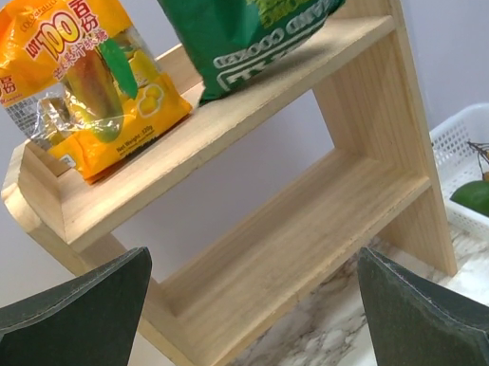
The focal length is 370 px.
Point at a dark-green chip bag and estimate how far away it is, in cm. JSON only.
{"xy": [237, 25], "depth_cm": 34.0}
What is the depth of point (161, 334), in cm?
36.8
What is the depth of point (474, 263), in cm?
61.1
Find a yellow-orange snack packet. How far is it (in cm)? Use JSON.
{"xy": [81, 84], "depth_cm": 34.0}
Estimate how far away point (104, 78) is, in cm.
34.1
